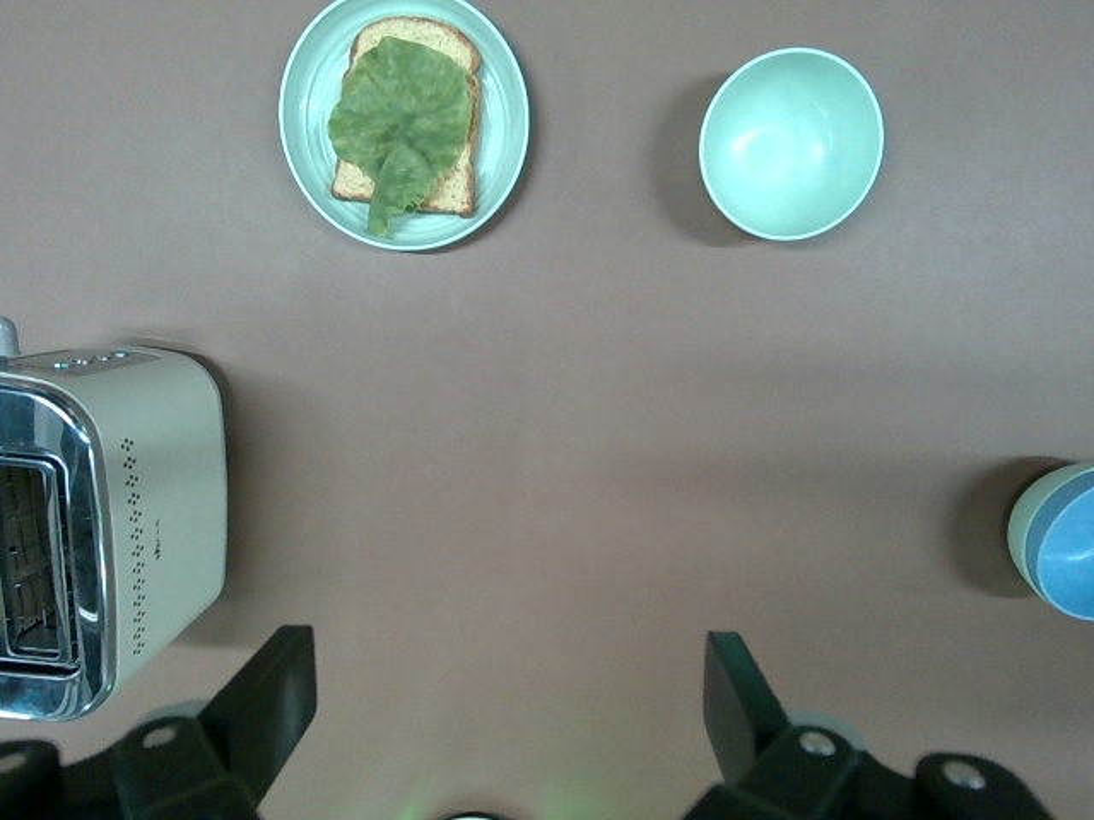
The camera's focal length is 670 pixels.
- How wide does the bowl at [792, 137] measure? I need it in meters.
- Approximately 0.133 m.
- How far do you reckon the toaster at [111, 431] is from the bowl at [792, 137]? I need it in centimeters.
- Approximately 54.7 cm.
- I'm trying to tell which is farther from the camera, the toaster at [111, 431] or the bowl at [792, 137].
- The bowl.
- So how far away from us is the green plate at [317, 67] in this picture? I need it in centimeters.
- Approximately 52.4 cm.
